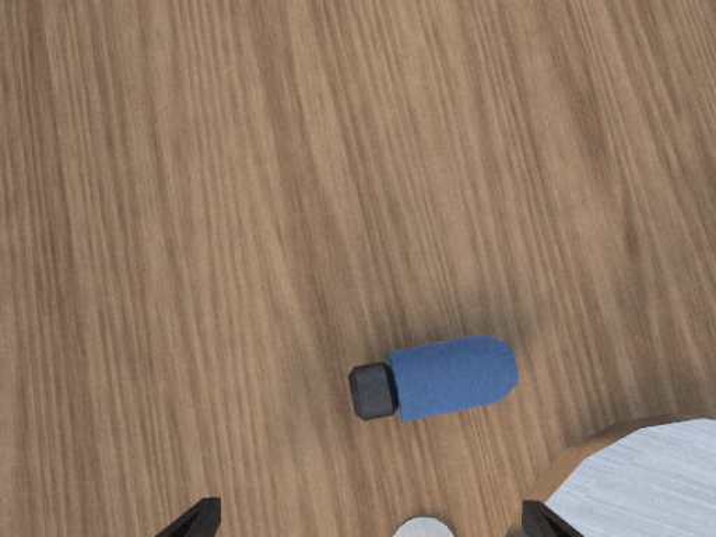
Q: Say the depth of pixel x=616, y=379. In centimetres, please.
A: 17.3 cm
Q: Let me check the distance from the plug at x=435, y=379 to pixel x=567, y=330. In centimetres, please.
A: 5.6 cm
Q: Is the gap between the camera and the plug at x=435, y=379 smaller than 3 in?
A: no
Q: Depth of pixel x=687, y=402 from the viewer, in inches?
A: 6.8 in
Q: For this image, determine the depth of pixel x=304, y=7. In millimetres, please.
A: 192 mm
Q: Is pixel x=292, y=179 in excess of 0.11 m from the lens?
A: yes
